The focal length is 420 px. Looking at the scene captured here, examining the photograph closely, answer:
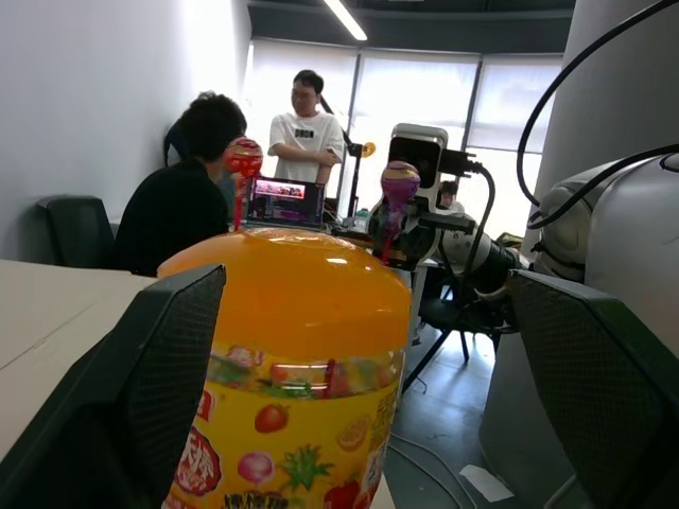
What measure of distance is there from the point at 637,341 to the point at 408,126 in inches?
12.38

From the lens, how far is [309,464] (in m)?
0.17

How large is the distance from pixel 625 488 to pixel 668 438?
12mm

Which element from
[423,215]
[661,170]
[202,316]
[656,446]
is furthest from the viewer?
[423,215]

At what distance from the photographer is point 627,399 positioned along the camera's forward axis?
63 millimetres

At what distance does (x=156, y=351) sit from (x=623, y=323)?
76 millimetres

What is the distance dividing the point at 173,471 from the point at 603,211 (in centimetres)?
29.7

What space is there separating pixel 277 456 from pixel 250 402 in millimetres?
25

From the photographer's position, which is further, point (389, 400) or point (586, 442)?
point (389, 400)

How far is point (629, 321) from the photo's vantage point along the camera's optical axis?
6.9cm

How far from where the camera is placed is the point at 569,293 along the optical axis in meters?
0.08

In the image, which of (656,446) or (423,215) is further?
(423,215)

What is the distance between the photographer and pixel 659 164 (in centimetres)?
24.9

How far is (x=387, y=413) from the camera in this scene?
19.0 cm

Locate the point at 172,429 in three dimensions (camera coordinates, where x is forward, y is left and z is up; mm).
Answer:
(72, 29, -30)

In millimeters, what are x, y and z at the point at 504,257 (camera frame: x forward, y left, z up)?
(438, -174, -1)

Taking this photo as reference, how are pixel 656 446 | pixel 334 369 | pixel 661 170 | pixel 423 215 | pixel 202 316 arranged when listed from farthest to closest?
1. pixel 423 215
2. pixel 661 170
3. pixel 334 369
4. pixel 202 316
5. pixel 656 446

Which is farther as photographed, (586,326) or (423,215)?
(423,215)

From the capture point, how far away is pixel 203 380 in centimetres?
8.8

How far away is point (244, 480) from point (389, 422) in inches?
2.76

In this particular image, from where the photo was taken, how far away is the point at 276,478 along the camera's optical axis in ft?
0.54

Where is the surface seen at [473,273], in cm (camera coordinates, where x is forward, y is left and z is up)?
(43.5, -14.0, -1.8)

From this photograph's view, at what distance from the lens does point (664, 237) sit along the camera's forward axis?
21.7 centimetres
